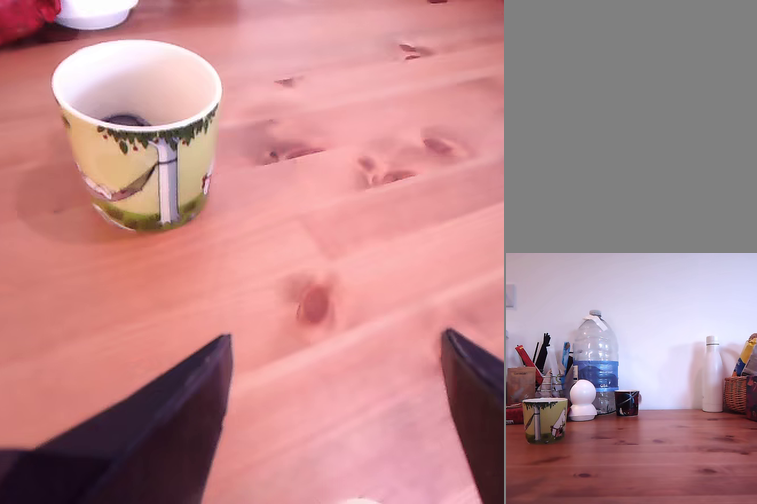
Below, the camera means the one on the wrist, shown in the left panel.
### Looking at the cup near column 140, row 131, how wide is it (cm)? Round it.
7 centimetres

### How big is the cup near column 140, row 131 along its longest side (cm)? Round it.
Roughly 11 centimetres at its longest.

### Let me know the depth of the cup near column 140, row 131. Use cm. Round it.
Close to 25 centimetres.

